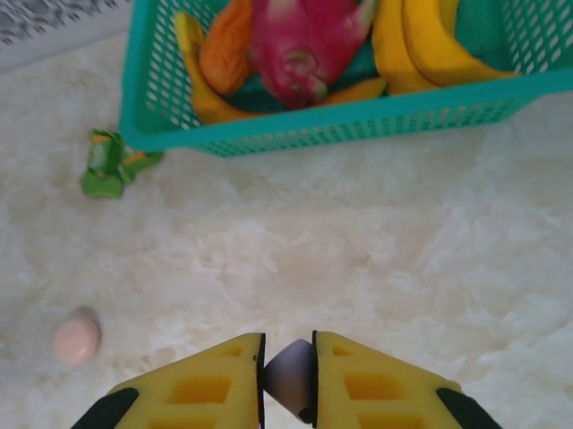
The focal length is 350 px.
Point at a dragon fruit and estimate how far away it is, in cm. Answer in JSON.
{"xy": [305, 40], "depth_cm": 27.5}
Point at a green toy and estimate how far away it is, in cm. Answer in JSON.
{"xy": [114, 164], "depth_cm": 41.2}
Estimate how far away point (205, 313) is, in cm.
33.9
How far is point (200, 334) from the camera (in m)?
0.335
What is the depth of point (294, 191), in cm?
34.3
